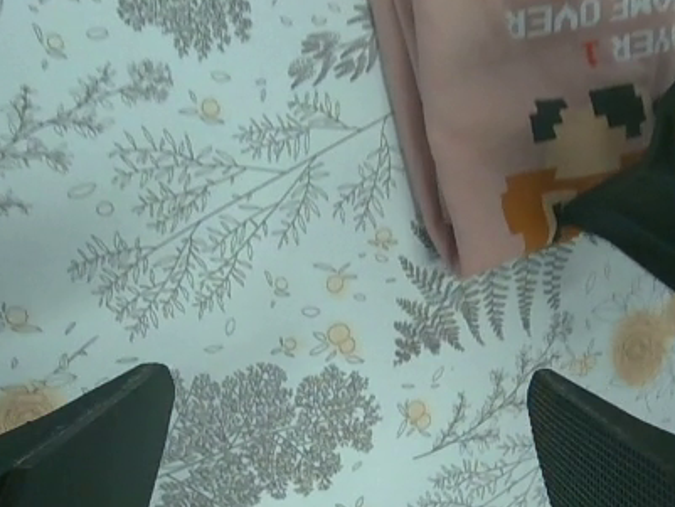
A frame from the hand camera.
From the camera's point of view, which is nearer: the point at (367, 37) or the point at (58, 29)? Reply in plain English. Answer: Out of the point at (367, 37) and the point at (58, 29), closest to the camera is the point at (58, 29).
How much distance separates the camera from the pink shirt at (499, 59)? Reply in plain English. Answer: The camera's distance to the pink shirt at (499, 59) comes out to 0.316 m.
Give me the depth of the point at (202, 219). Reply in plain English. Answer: The estimated depth of the point at (202, 219) from the camera is 0.290 m.
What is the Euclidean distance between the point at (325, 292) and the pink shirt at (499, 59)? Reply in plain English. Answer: The vector from the point at (325, 292) to the pink shirt at (499, 59) has a length of 0.137 m.
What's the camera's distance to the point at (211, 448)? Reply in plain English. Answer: The image puts the point at (211, 448) at a depth of 0.293 m.
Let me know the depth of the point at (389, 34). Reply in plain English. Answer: Along the camera's viewing axis, the point at (389, 34) is 0.318 m out.
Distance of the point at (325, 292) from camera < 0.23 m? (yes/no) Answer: no
